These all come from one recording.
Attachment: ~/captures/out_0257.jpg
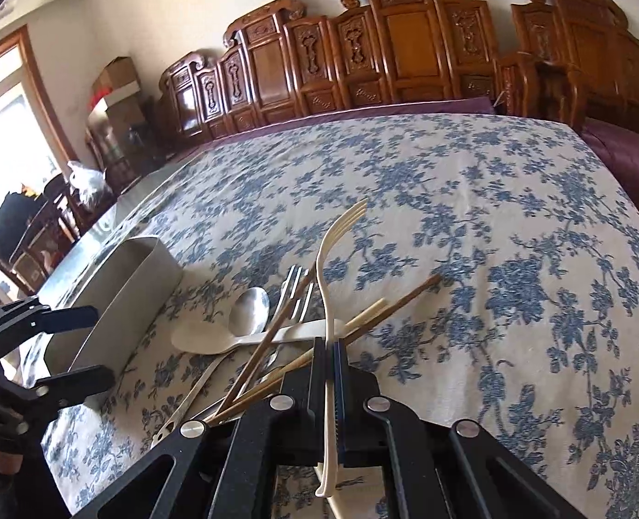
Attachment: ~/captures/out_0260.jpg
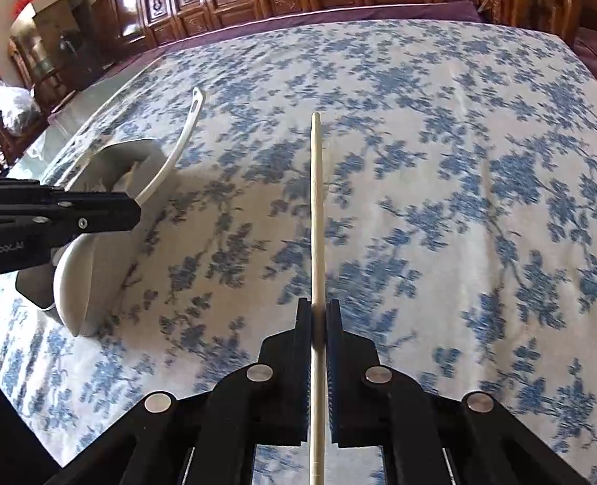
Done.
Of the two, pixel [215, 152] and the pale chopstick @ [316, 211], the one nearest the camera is the pale chopstick @ [316, 211].
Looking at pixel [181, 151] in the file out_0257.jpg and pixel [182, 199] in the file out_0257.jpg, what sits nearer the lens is pixel [182, 199] in the file out_0257.jpg.
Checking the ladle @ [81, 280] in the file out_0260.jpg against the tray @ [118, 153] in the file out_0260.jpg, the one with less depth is the ladle.
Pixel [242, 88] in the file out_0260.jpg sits 0.448 m from the camera.
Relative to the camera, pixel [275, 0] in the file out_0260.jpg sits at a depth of 1.077 m.
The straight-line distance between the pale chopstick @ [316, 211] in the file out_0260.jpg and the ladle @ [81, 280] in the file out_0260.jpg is 0.136 m.
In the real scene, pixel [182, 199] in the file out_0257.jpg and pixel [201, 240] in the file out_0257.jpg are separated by 0.232 m, point to point.
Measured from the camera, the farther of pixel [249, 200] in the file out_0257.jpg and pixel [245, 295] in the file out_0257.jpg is pixel [249, 200] in the file out_0257.jpg.
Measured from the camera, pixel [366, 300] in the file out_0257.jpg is 0.208 m away.
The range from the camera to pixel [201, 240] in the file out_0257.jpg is 0.358 m.
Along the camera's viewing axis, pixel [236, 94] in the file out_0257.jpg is 1.351 m out.
